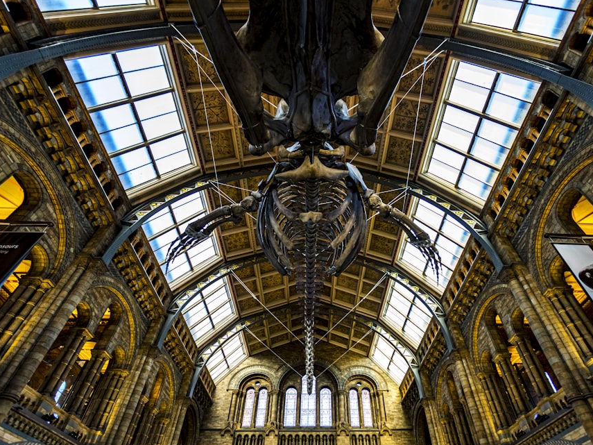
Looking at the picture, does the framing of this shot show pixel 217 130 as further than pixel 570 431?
Yes

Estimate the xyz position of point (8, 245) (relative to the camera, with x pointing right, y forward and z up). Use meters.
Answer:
(-6.04, 7.53, -0.48)

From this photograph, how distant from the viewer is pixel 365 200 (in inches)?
297

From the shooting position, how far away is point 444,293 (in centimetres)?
1480

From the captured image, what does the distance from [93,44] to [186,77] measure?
10.2ft

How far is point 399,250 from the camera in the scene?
16474 mm

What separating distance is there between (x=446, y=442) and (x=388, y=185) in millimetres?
12079

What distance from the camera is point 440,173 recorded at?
13012mm

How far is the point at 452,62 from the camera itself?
10305mm

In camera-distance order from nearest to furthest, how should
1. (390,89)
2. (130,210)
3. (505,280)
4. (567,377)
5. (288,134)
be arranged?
(390,89) → (288,134) → (567,377) → (505,280) → (130,210)

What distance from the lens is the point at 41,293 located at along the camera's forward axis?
924 cm

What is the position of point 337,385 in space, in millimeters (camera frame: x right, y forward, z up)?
(2661, 22060, -10499)

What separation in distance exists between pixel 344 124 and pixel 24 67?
7.43 m

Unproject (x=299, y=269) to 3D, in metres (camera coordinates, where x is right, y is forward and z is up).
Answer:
(0.10, 8.51, -1.16)

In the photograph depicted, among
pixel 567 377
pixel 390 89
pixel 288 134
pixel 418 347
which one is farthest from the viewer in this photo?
pixel 418 347

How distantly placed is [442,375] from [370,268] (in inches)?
231

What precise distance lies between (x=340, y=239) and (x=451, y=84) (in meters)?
7.15

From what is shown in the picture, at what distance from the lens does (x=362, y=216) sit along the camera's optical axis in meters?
7.26

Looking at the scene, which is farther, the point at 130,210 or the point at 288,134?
the point at 130,210

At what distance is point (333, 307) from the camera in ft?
68.0

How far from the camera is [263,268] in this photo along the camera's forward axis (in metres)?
19.1

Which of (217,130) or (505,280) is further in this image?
(217,130)

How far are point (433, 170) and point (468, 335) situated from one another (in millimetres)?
6670
